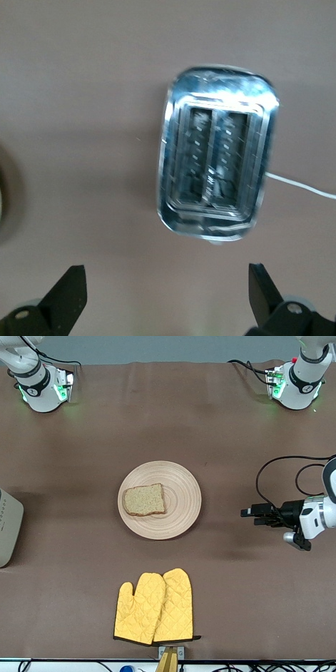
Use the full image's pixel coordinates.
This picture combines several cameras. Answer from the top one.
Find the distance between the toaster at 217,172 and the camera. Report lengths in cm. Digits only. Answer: 39.7
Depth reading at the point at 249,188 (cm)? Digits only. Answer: 39.6
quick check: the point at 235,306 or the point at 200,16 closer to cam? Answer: point at 200,16
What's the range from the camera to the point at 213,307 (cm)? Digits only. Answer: 65.1
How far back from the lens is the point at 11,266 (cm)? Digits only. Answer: 68.8
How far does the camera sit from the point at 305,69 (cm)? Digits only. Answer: 51.0
